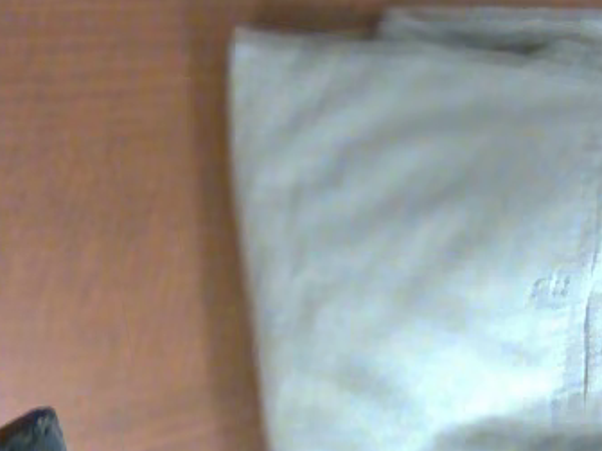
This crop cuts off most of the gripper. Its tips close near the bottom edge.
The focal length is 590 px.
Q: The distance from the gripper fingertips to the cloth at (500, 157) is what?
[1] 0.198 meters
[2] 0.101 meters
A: [1] 0.198 meters
